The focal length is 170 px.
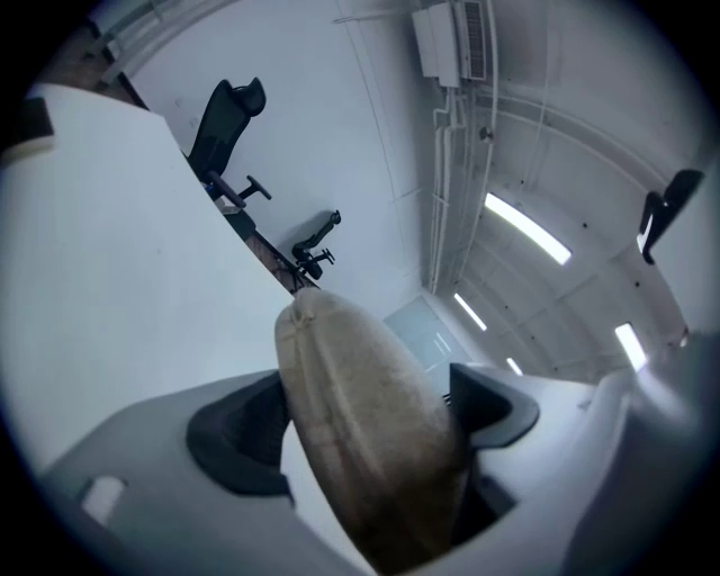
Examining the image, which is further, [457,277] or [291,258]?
[457,277]

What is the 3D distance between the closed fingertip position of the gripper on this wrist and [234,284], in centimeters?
25.4

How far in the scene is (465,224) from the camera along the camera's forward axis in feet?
9.66

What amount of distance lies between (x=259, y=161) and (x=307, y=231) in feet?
3.46

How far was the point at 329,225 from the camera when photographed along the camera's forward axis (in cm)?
205.8

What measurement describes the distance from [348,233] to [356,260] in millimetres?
623

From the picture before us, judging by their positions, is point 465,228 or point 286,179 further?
point 465,228

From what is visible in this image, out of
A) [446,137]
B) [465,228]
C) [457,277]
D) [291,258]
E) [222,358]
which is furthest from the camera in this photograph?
[457,277]

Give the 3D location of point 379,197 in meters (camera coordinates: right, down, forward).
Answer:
(0.162, -1.296, 2.346)

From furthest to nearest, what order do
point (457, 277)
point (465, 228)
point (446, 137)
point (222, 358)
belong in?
point (457, 277) > point (465, 228) > point (446, 137) > point (222, 358)

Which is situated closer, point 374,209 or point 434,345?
point 374,209

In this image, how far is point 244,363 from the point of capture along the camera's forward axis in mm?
169

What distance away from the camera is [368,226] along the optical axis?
2.64 meters

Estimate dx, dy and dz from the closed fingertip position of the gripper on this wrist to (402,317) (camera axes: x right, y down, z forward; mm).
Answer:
(1014, 964, 4944)

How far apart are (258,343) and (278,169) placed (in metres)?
1.98

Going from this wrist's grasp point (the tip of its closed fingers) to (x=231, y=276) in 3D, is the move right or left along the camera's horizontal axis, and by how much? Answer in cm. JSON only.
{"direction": "left", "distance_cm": 22.6}

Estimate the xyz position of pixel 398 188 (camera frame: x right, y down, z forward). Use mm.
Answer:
(459, -1474, 2367)

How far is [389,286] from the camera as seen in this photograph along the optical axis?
14.268 feet

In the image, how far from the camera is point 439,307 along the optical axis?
16.135 feet

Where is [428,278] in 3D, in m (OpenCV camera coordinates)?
(1.835, -0.190, 5.072)

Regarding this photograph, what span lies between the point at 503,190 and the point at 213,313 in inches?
125.72

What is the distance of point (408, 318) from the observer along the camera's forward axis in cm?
498.2

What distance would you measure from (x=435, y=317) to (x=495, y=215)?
10.562 feet

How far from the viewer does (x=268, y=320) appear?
0.866 feet

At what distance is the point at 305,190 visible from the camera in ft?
5.87

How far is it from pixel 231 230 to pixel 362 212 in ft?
7.70

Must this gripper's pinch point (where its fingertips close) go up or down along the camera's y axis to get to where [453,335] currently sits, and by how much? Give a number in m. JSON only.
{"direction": "down", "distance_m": 1.410}
